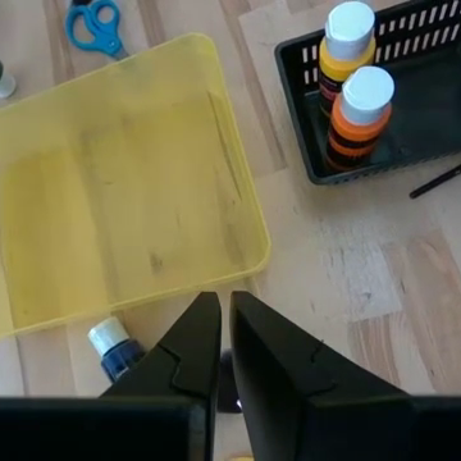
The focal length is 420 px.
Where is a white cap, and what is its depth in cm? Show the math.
Position in the image: (352, 18)
Endpoints: (325, 31), (373, 31)
Apparent size = 373 − 325 = 48 px
Physical size ≈ 2.6 cm
Depth = focal length × physical size ÷ apparent size = 420 × 2.6 ÷ 48 = 22.8 cm
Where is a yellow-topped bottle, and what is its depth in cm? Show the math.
Position in the image: (350, 44)
Endpoints: (320, 58), (373, 58)
Apparent size = 373 − 320 = 53 px
Physical size ≈ 3.1 cm
Depth = focal length × physical size ÷ apparent size = 420 × 3.1 ÷ 53 = 24.6 cm
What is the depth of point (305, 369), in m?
0.066
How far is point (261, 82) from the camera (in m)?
0.358
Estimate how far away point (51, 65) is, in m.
0.424
